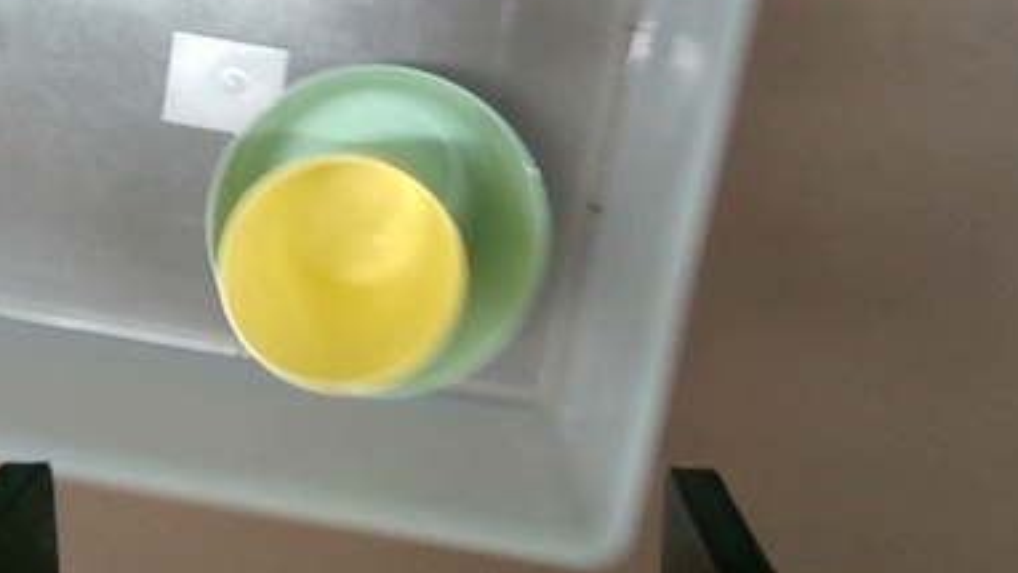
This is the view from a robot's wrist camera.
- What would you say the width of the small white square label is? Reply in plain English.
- Close to 43 millimetres.
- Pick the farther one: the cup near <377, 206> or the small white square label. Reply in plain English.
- I'd go with the small white square label.
